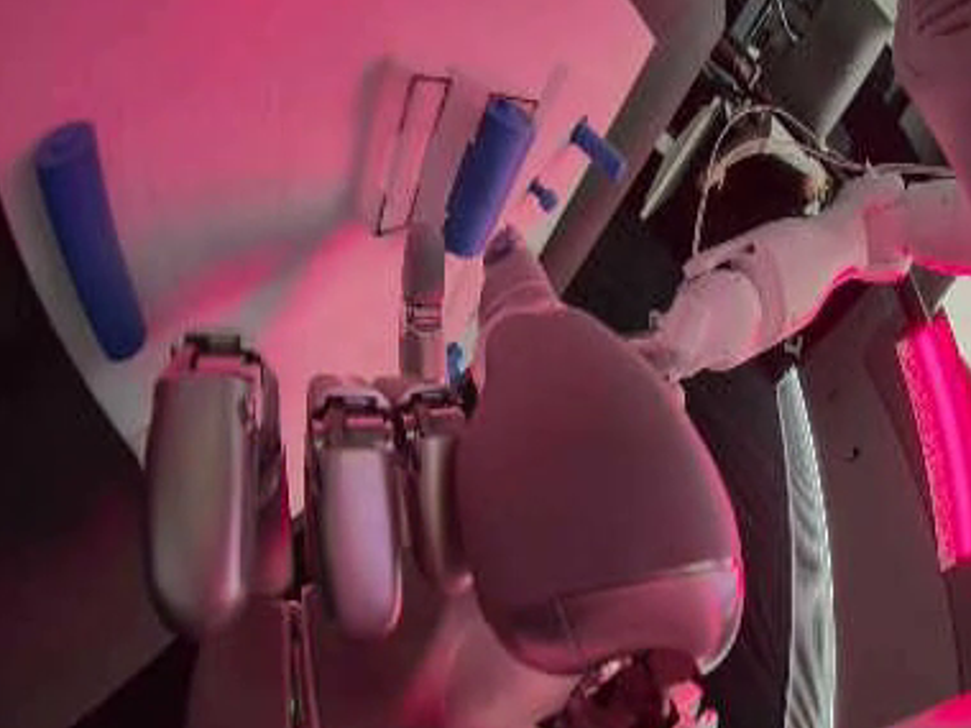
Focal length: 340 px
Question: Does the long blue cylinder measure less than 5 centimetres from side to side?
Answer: yes

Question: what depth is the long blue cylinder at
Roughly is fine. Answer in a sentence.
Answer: From where the picture was taken, the long blue cylinder is about 14 centimetres away.

